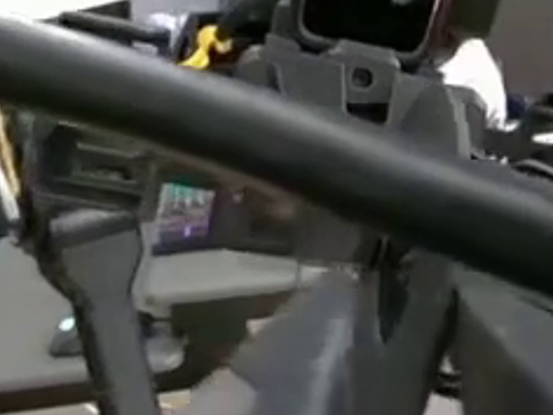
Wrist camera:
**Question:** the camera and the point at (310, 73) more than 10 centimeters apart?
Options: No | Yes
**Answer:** Yes

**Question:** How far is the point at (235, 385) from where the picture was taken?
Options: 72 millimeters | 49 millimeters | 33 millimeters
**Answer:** 72 millimeters

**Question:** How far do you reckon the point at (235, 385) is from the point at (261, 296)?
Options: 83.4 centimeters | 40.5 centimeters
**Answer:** 83.4 centimeters

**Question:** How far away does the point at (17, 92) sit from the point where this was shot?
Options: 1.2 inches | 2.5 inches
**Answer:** 2.5 inches

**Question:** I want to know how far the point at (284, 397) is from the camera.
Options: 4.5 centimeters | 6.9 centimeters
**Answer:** 6.9 centimeters

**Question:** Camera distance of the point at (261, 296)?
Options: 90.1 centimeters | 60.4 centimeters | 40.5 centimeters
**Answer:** 90.1 centimeters

